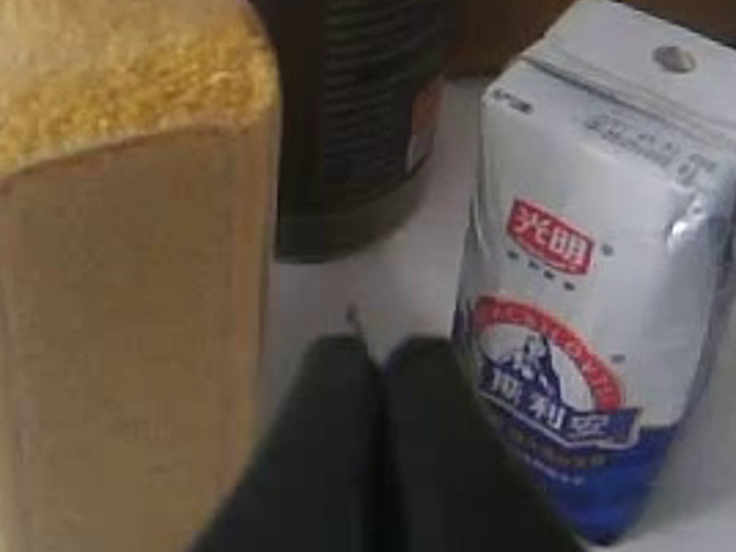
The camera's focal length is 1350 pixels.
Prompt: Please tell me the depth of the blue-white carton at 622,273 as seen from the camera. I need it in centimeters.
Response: about 23.1 cm

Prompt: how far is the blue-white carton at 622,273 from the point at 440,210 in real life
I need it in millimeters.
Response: about 124 mm

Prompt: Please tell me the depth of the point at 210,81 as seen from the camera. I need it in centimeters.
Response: about 18.2 cm

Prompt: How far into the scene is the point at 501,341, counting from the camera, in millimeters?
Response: about 260 mm

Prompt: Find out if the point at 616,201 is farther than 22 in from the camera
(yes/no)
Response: no

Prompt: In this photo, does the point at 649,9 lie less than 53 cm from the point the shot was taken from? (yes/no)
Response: yes

